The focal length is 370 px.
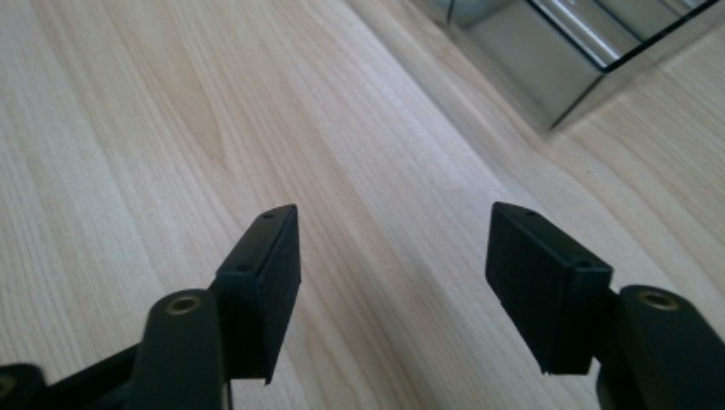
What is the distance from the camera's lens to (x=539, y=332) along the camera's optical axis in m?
0.08

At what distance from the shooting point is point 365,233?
0.440 feet

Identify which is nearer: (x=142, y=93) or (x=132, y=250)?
(x=132, y=250)

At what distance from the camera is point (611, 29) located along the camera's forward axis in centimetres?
16.2

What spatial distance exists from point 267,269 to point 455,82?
4.70 inches

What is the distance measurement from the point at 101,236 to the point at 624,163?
0.20 m

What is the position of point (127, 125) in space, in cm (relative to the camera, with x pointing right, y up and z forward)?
(-9.4, 3.2, 14.8)

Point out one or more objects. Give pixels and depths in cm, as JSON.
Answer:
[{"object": "box wall", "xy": [549, 70], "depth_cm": 12.3}]

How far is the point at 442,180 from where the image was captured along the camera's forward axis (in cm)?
14.1

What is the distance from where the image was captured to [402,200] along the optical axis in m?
0.14

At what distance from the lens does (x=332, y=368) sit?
0.395 feet

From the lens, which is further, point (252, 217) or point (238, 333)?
point (252, 217)

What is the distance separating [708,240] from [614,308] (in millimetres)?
108

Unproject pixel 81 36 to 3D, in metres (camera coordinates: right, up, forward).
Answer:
(-0.124, 0.075, 0.163)

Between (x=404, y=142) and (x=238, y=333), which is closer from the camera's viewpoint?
(x=238, y=333)

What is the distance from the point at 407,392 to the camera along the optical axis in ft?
0.39

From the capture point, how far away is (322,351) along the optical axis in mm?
122

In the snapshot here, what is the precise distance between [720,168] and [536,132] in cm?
7.2
